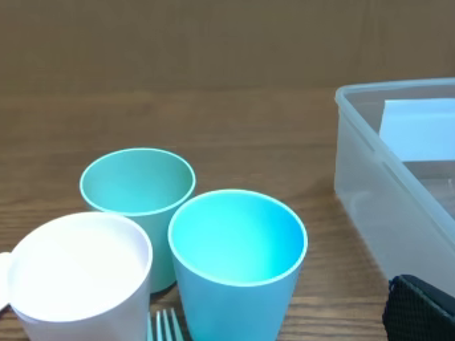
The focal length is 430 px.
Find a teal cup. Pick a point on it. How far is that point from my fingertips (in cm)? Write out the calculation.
Where the fingertips would meet: pixel (173, 289), depth ≈ 9.5 cm
Teal cup: pixel (236, 234), depth ≈ 28.0 cm
Ahead = object depth − fingertip depth = 28.0 − 9.5 = 18.5 cm
Right of the fingertips ≈ 3.9 cm
Down from the fingertips ≈ 2.9 cm
Straight-line distance = √(ahead² + right² + down²) = √(18.5² + 3.9² + 2.9²) = 19.1 cm
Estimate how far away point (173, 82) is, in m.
0.620
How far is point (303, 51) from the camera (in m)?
0.594
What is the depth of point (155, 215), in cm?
26.3
